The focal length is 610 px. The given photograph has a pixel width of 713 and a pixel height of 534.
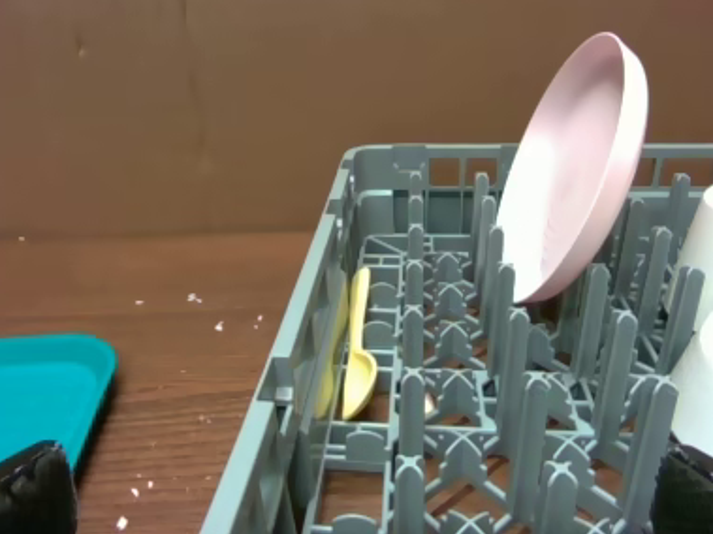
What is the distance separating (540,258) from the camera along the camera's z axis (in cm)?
42.1

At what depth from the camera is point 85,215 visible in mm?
640

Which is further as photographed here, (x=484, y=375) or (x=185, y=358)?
(x=185, y=358)

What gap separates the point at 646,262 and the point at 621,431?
0.14 metres

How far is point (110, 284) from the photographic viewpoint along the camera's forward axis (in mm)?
547

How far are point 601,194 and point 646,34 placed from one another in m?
0.32

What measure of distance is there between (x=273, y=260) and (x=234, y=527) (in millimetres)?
401

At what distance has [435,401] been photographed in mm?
368

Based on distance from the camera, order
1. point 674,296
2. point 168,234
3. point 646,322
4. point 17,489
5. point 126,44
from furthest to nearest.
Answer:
point 168,234 → point 126,44 → point 646,322 → point 674,296 → point 17,489

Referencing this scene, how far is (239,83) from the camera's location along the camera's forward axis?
1.884 ft

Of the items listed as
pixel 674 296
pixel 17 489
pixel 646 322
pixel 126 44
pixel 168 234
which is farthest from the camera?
pixel 168 234

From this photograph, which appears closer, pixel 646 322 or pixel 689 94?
pixel 646 322

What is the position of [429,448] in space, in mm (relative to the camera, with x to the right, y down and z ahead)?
(39, 96, 326)

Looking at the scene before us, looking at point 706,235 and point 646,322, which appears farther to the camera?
point 646,322

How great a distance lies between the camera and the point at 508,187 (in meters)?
0.49

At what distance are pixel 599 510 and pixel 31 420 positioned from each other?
33.2cm

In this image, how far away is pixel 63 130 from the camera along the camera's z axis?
59.8 cm

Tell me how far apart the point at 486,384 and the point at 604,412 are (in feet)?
0.24

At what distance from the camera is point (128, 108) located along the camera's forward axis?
1.925 feet

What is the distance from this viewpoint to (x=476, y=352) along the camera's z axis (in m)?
0.42

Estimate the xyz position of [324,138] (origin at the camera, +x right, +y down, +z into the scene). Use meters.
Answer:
(-0.031, -0.127, 0.598)

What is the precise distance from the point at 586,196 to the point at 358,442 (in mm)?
211

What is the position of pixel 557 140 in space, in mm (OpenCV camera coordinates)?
(152, -96, 456)
